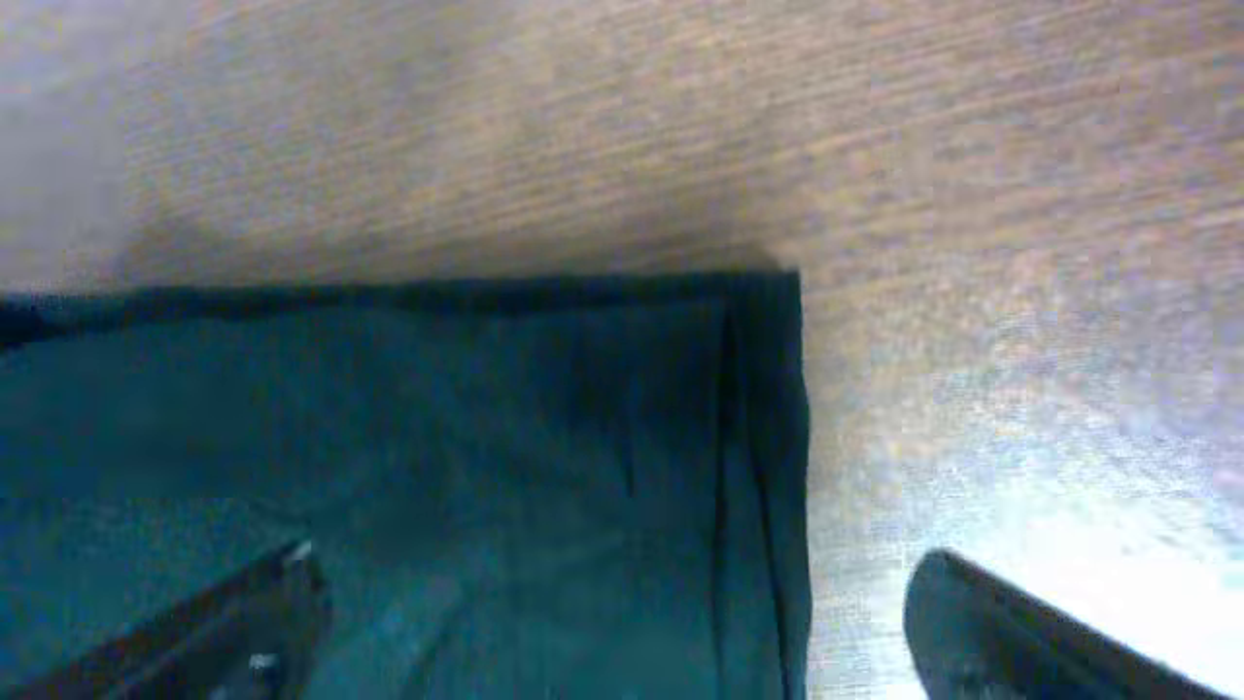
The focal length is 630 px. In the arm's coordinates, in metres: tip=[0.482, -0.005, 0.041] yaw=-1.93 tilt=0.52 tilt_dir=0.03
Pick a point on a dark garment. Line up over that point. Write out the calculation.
Dark garment: pixel (525, 440)
Where the gripper would land: (664, 509)
Offset right in the image: about -0.034 m
Offset up in the image: about 0.015 m
Image right, in the arm's axes = (cos(yaw), sin(yaw)) = (cos(-1.93), sin(-1.93)) = (-0.352, -0.936)
Image up, in the arm's axes = (-sin(yaw), cos(yaw)) = (0.936, -0.352)
Move = offset right * image right + offset up * image up = -0.034 * (-0.352, -0.936) + 0.015 * (0.936, -0.352) = (0.026, 0.027) m
Target = tip + move = (0.482, -0.005) + (0.026, 0.027) = (0.508, 0.022) m
Length of the move = sqrt(0.026^2 + 0.027^2) = 0.037 m
Lined up to begin with (within 0.02 m)? 0.037 >= 0.02, so no
